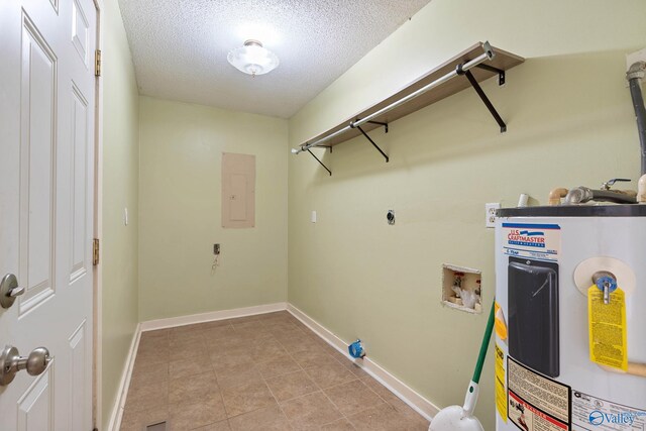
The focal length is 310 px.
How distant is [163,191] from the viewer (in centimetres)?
348

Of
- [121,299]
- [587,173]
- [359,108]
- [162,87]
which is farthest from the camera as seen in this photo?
[162,87]

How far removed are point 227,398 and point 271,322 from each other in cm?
148

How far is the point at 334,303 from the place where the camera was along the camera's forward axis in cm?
300

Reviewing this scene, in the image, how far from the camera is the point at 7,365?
2.03ft

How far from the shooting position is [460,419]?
56.4 inches

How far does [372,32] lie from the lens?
2.24m

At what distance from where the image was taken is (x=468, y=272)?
1671 mm

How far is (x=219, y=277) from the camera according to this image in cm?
375

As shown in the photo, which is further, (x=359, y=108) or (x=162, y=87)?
(x=162, y=87)

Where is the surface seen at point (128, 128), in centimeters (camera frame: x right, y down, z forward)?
(-158, -71, 250)

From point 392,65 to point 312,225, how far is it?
72.4 inches

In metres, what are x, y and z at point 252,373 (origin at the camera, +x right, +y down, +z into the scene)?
(-0.56, 1.26, 2.44)

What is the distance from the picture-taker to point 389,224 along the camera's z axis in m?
2.26

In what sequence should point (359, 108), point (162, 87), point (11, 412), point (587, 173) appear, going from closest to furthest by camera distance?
1. point (11, 412)
2. point (587, 173)
3. point (359, 108)
4. point (162, 87)

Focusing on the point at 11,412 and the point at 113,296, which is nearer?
the point at 11,412

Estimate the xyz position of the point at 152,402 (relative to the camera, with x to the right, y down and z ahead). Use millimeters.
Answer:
(-1151, 1264, 2076)

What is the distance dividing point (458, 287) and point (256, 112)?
3.18 meters

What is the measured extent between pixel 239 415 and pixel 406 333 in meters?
1.20

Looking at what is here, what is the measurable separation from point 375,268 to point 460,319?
787 millimetres

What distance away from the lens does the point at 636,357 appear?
2.29 feet

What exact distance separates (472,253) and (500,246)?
699 millimetres

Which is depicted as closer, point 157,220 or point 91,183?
point 91,183
